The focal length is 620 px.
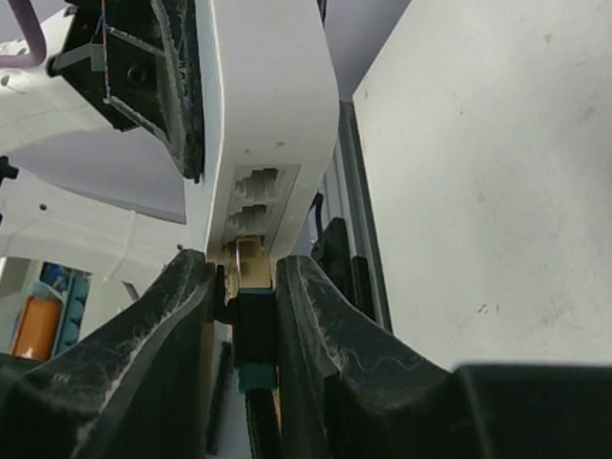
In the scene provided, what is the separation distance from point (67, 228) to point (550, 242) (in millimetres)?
356

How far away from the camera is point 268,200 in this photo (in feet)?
0.433

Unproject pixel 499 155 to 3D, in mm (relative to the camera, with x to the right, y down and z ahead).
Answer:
(139, -55, 456)

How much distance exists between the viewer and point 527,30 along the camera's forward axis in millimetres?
455

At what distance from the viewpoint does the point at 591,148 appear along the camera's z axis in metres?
0.376

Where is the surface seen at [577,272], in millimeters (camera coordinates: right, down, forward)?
(154, 24, 365)

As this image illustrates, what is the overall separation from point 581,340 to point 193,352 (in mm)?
312

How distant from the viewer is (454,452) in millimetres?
32

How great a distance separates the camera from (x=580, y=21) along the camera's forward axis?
16.02 inches

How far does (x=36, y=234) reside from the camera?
473 millimetres

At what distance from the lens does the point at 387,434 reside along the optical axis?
4.2 cm

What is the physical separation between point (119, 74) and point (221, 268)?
93 millimetres

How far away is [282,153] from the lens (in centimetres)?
12.0

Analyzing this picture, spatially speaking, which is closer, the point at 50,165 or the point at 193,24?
the point at 193,24

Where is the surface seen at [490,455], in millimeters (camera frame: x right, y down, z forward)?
(9, 11, 32)

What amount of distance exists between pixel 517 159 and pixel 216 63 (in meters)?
0.359

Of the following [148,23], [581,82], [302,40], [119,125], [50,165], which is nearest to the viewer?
[302,40]

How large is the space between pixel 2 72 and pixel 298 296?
1.023 ft

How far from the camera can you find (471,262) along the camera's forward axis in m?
0.459

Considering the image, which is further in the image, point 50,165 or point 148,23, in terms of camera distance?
point 50,165

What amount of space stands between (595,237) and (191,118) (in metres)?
0.287

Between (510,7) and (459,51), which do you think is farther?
(459,51)

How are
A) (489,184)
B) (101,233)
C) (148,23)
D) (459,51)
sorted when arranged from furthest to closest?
(459,51) > (101,233) > (489,184) > (148,23)
